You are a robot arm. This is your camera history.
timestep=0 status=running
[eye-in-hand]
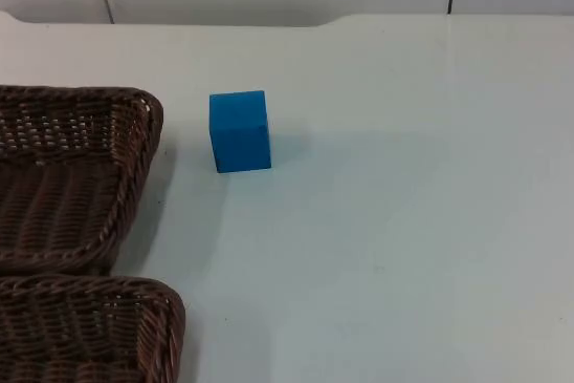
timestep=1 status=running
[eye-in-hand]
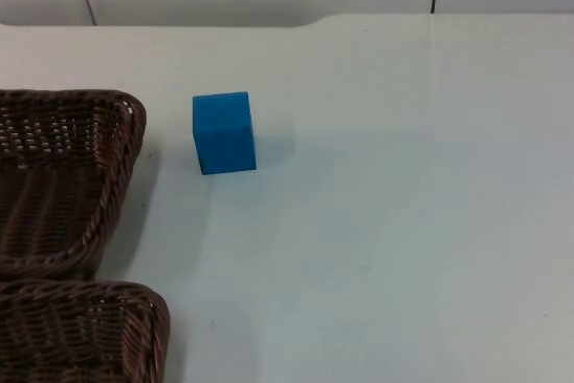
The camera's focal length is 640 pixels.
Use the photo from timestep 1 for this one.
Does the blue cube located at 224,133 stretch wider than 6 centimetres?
No.
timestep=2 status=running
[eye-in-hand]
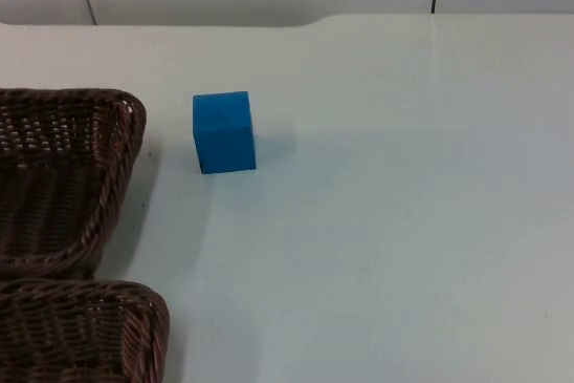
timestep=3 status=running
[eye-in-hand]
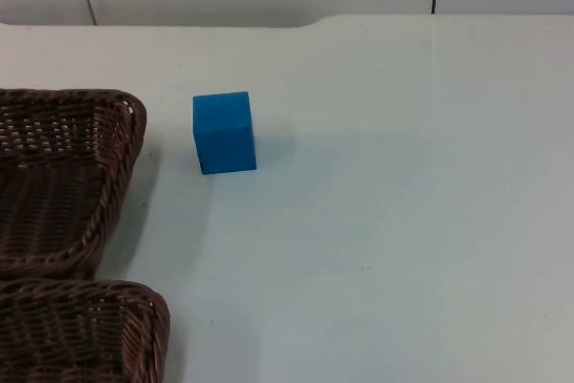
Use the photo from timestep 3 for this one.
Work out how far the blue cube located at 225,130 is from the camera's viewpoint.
53.7 centimetres.
